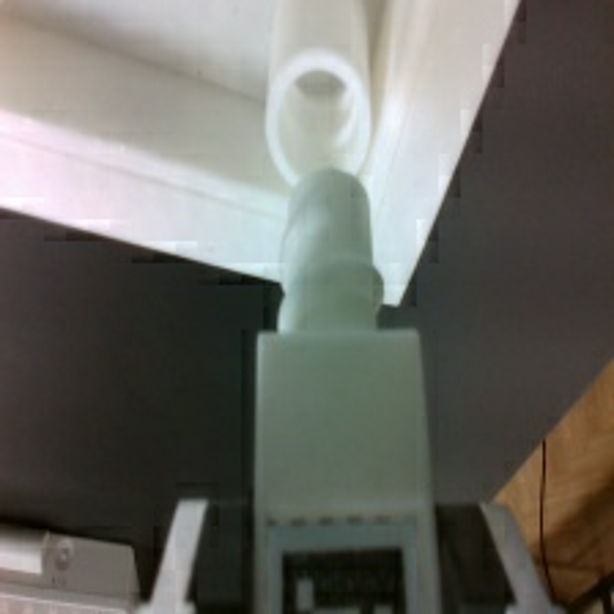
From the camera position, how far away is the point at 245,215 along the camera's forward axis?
15.4 centimetres

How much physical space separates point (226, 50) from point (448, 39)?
0.249 ft

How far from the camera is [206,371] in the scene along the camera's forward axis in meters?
0.248

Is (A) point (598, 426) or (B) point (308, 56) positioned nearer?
(B) point (308, 56)

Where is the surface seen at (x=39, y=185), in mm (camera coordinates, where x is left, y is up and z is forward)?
(92, 22, 147)

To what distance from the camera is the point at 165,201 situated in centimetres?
15.1

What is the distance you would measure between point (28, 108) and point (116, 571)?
0.293 meters

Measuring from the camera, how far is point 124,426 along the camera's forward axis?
27.8 cm

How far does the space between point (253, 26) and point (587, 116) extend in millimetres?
127

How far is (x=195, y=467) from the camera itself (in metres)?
0.304

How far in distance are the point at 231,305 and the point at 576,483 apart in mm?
1965

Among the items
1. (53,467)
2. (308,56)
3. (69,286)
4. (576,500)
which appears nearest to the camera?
(308,56)

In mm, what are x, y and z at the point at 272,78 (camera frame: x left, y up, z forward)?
(12, 38, 130)

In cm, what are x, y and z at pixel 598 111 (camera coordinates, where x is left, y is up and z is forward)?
(-10.9, 4.1, 16.4)

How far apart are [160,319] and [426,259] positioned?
0.135 meters

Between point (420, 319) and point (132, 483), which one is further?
point (132, 483)

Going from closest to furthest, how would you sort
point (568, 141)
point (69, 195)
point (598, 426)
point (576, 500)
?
point (69, 195), point (568, 141), point (598, 426), point (576, 500)

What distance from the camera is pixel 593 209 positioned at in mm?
188

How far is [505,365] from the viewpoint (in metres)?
0.244

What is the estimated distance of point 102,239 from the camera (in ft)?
0.652

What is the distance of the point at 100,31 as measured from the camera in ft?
0.491

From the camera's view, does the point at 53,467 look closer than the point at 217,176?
No

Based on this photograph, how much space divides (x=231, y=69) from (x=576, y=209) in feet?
0.489
